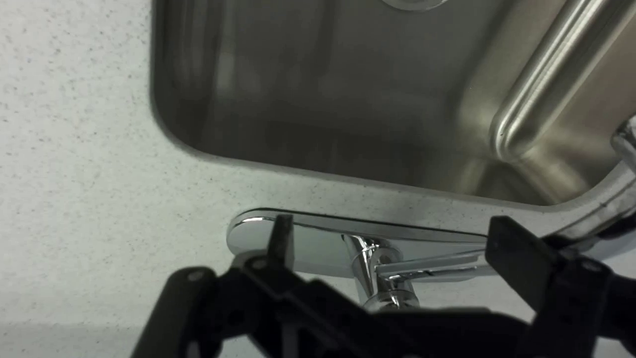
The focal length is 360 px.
Question: Can you tell how far the spot at pixel column 511, row 344 is from the camera?
Answer: 84 mm

Question: Which is at a greater distance from the camera, the spot at pixel column 233, row 67 or the spot at pixel column 223, row 241?
Answer: the spot at pixel column 233, row 67

Question: I'd like the distance from the camera to the spot at pixel column 217, row 21.
Answer: 335 mm

Question: what is distance of the spot at pixel column 340, row 136 to the camera
Answer: 403 mm

Question: Is the spot at pixel column 427, row 158 at less than 200 mm from the camera? Write 1 for yes and 0 for no.
Answer: 0

Question: Guess how far the spot at pixel column 449, row 153 is from the lens.
Answer: 441 mm

Question: How far is the spot at pixel column 427, row 158 to the spot at pixel column 340, row 136?
Answer: 108 mm

